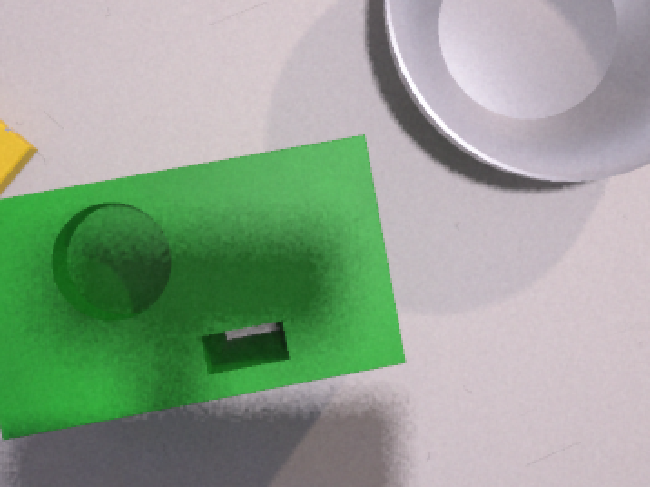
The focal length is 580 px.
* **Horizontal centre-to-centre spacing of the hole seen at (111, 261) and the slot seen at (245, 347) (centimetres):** 5.5cm
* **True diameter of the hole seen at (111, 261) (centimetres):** 4.1cm
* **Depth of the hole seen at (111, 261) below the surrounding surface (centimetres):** 1.4cm
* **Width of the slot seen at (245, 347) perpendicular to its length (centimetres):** 1.4cm
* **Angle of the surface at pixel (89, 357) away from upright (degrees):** 90°
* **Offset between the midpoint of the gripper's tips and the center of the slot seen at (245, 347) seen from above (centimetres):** 2.5cm
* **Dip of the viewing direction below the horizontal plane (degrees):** 86°
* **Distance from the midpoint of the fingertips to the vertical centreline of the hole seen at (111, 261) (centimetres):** 7.8cm
